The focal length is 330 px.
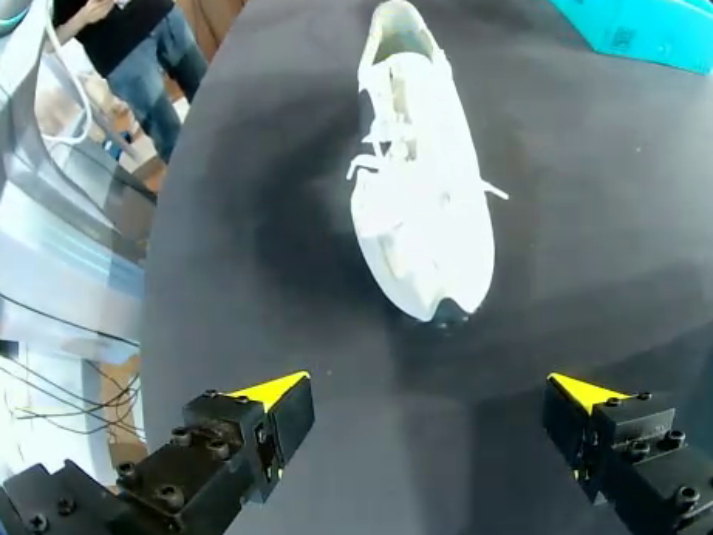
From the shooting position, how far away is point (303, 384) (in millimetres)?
104

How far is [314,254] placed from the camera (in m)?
0.29

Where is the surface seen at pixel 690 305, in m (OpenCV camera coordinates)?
(0.311, 0.040, 0.184)

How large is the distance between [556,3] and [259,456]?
69.4 cm

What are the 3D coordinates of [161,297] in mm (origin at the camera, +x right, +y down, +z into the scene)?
(-229, 34, 327)

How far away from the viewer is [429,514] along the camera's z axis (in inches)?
7.85

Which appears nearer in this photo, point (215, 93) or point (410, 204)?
point (410, 204)

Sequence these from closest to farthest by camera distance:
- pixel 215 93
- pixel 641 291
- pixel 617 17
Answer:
pixel 641 291
pixel 617 17
pixel 215 93

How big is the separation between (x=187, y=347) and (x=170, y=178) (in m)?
0.23

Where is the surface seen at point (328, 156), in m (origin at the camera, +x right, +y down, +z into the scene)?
(-0.032, -0.115, 0.328)

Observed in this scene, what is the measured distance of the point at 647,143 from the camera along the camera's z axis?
9.66 inches

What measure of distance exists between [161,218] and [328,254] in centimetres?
25.2

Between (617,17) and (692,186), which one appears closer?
(692,186)

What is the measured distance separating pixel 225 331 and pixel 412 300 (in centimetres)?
18.6

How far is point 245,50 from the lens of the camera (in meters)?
0.47

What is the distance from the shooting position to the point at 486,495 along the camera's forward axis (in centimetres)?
19.3

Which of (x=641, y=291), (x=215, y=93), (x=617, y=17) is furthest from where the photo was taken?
(x=215, y=93)

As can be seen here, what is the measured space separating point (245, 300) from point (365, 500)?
0.20m

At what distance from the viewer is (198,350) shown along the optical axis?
29.4 cm

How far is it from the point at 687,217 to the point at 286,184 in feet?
1.44

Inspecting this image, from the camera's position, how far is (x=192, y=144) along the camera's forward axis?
40.2cm

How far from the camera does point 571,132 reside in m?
0.27
